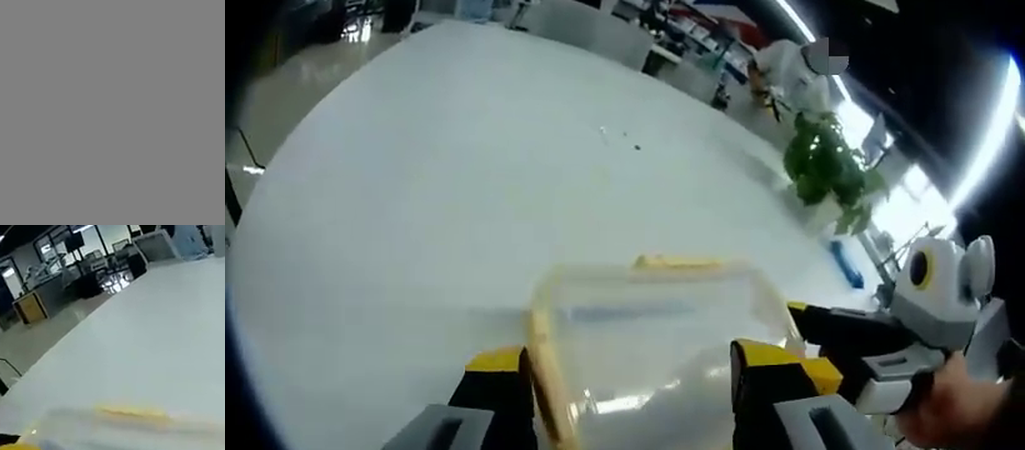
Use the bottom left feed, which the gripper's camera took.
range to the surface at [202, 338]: 0.3 m.
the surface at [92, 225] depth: 5.3 m.
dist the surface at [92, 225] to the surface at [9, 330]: 3.4 m.
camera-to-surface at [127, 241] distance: 5.0 m.
